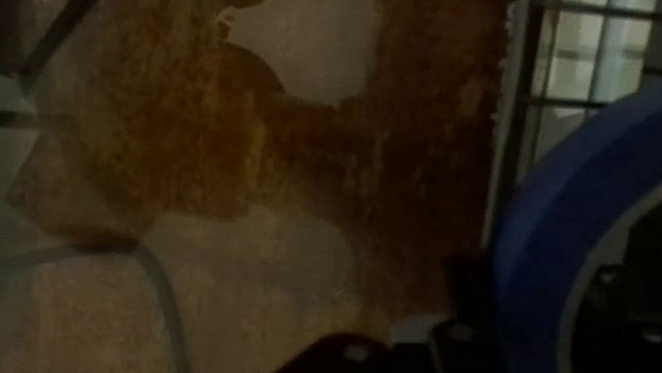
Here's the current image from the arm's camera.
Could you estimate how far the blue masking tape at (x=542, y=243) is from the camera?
5.4 inches
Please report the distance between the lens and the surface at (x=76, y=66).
7.8 inches
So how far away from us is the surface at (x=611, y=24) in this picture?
7.3 inches
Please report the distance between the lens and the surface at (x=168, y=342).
8.9 inches
